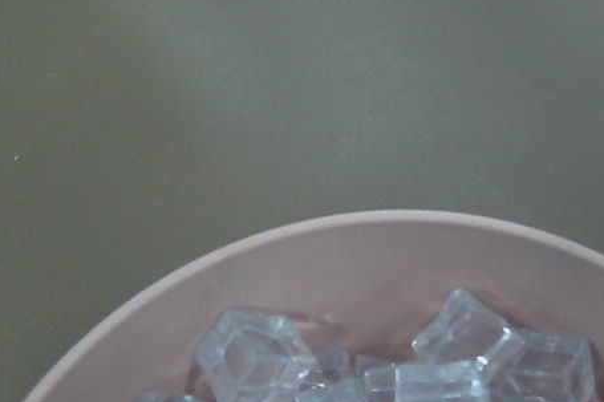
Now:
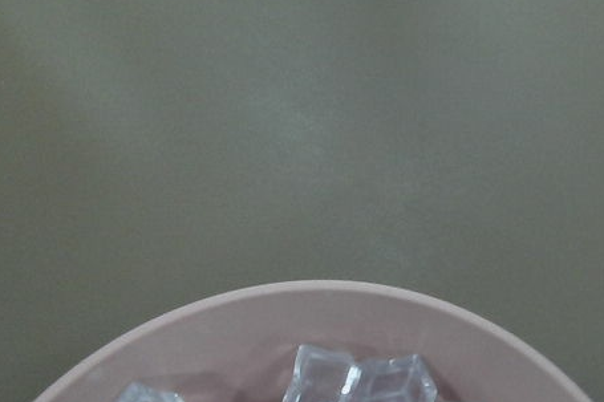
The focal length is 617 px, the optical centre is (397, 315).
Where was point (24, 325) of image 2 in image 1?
[116, 268]
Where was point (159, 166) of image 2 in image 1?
[254, 104]
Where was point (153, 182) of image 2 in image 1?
[247, 120]
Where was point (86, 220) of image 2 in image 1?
[179, 160]
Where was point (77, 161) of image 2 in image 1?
[169, 99]
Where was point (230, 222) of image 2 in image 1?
[329, 162]
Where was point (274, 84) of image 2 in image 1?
[373, 17]
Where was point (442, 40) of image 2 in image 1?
out of view
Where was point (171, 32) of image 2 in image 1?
out of view
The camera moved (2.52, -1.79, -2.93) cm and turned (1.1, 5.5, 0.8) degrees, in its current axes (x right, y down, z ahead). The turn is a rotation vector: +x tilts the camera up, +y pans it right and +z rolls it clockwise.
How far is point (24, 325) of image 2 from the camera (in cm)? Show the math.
In image 1: (116, 268)
Lens distortion: small
With the camera's turn undone = (116, 268) rotated by (-1.1, -5.5, -0.8) degrees = (41, 282)
Parallax in y = 282 - 325 = -43 px
Pixels from centre = 282 - 315 = -33 px
Depth = (focal length × move down - pixels from centre × move ahead) / parallax = (617 × (-1.79) - (-33) × (-2.93)) / (-43) = (-1104.43 - 96.69) / (-43) = -1201.12 / (-43) = 27.9 cm
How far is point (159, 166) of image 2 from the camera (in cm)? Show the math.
In image 1: (254, 104)
Lens distortion: small
With the camera's turn undone = (254, 104) rotated by (-1.1, -5.5, -0.8) degrees = (188, 114)
Parallax in y = 114 - 166 = -52 px
Pixels from centre = 114 - 315 = -201 px
Depth = (focal length × move down - pixels from centre × move ahead) / parallax = (617 × (-1.79) - (-201) × (-2.93)) / (-52) = (-1104.43 - 588.93) / (-52) = -1693.36 / (-52) = 32.6 cm
